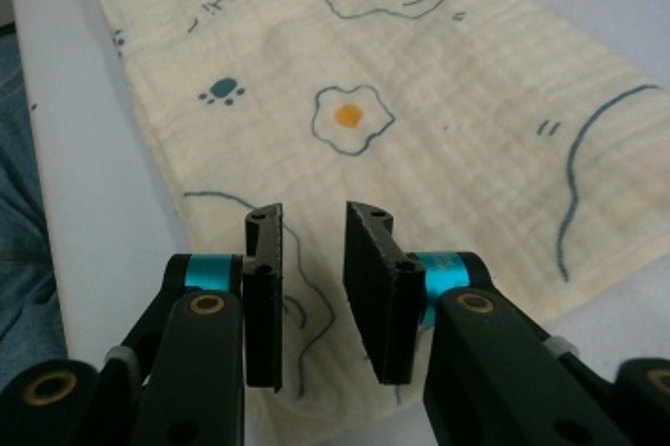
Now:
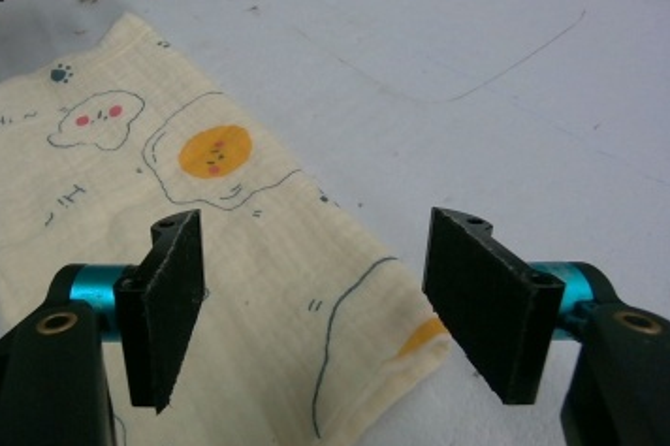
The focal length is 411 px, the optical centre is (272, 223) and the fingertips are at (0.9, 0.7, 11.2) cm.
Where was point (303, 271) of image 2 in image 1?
[527, 85]
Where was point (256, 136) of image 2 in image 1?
out of view
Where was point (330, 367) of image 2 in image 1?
[585, 205]
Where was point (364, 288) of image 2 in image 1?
[628, 106]
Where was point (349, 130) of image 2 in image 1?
out of view
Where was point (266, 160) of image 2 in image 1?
out of view
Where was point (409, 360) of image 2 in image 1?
out of view
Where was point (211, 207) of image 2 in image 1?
[392, 17]
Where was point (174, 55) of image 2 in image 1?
out of view
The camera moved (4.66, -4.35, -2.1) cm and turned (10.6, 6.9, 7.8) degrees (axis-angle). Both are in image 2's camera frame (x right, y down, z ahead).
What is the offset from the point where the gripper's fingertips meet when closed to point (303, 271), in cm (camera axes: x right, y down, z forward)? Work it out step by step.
Same point in image 1: (527, 85)
Lens distortion: small
Corrected for the turn = (527, 85) rotated by (-10.6, -6.9, -7.8) degrees = (439, 145)
Disparity in x = 439 - 303 = 136 px
Pixels from centre = 439 - 272 = 167 px
Depth = (focal length · move right - pixels from centre · move ahead) / disparity = (411 · 4.66 - 167 · (-2.1)) / 136 = (1915.26 - (-350.7)) / 136 = 2265.96 / 136 = 16.7 cm
Right of the camera = (x - centre x) · depth / focal length = (303 - 272) · 16.7 / 411 = 1.3 cm
Down from the camera = (y - centre y) · depth / focal length = (271 - 223) · 16.7 / 411 = 2.0 cm
Offset = (right, down, depth) - fingertips = (1.3, 2.0, 16.7) - (0.9, 0.7, 11.2) = (0.4, 1.3, 5.5) cm
Is that point where the fingertips would close? no
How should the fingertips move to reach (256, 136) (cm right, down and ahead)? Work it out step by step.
Same point in image 1: out of view, so can't triangulate
Estimated depth ≈ 20.1 cm
Right of the camera = (x - centre x) · depth / focal length = (256 - 272) · 20.1 / 411 = -0.8 cm
Down from the camera = (y - centre y) · depth / focal length = (136 - 223) · 20.1 / 411 = -4.3 cm
Offset = (right, down, depth) - fingertips = (-0.8, -4.3, 20.1) - (0.9, 0.7, 11.2) = (-1.7, -5.0, 8.9) cm
Is that point where the fingertips would close? no
